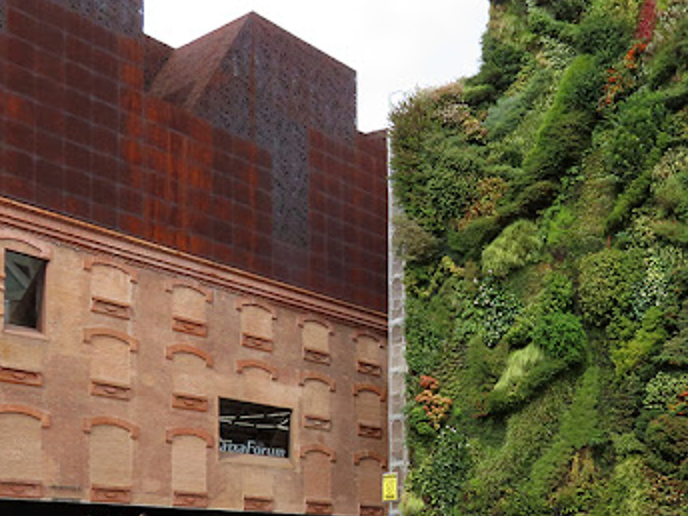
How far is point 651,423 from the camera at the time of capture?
3130cm

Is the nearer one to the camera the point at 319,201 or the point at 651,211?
the point at 651,211

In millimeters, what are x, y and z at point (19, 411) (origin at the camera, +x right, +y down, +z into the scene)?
(-8824, 4133, 34109)

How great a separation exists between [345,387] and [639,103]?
18.7m

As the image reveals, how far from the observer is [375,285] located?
50.0 meters

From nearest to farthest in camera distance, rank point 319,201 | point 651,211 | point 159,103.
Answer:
point 651,211 → point 159,103 → point 319,201

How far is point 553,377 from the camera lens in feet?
112

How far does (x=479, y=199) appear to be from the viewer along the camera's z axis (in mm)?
37540

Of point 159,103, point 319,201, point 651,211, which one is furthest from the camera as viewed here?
point 319,201

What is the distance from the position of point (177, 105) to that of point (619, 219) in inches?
637

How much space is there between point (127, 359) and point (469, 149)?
1238 centimetres

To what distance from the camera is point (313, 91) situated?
158ft

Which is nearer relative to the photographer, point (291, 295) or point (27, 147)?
point (27, 147)

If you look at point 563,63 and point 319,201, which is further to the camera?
point 319,201

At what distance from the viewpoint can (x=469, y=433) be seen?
119 feet

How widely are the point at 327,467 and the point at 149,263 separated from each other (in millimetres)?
11823

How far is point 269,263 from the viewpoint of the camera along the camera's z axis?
4450 centimetres

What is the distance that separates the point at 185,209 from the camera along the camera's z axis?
41.0m

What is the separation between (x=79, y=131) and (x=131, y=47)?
12.4ft

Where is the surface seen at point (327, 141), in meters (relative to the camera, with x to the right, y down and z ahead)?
(-0.68, -4.68, 48.69)

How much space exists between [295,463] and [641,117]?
18.8 meters

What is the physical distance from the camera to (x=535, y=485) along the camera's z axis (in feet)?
111

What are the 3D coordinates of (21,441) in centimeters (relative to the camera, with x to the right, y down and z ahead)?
(-877, 495, 3416)
